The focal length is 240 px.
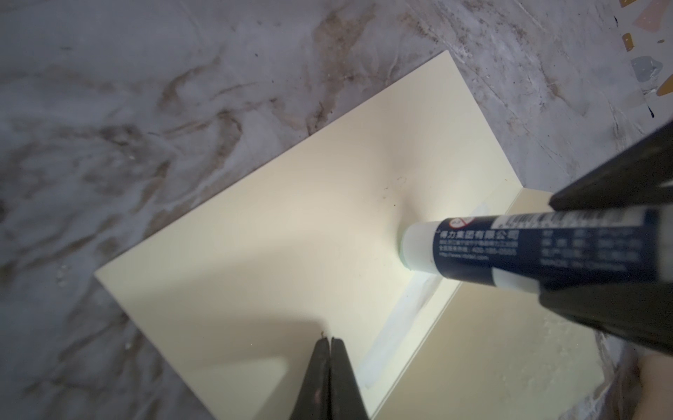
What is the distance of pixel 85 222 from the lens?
0.07 m

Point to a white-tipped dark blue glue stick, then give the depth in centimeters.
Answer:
(509, 250), 7.5 centimeters

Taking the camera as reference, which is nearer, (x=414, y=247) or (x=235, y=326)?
(x=235, y=326)

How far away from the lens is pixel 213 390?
3.23 inches

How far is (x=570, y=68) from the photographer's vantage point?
0.25 metres

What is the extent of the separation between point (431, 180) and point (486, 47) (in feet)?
0.44

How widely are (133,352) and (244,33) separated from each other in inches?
4.95

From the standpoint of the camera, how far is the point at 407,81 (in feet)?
0.47

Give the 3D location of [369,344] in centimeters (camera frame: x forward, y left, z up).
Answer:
(10.7, -1.7, -5.2)

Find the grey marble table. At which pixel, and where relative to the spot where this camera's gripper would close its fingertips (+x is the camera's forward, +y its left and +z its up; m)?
[109,109], offset (-0.012, 0.077, 0.088)

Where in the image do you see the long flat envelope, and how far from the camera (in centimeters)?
[273,232], 9.8 centimeters

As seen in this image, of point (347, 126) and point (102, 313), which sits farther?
point (347, 126)

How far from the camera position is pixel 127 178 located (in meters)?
0.08

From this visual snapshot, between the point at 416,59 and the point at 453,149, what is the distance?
6.0 centimetres

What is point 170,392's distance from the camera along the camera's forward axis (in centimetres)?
7.7

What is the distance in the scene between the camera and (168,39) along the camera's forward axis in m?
0.09

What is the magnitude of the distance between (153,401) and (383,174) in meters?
0.12

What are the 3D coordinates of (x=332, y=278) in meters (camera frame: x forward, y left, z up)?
(0.105, 0.000, -0.024)

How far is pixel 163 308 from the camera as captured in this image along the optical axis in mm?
80

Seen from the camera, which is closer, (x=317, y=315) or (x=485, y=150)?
(x=317, y=315)
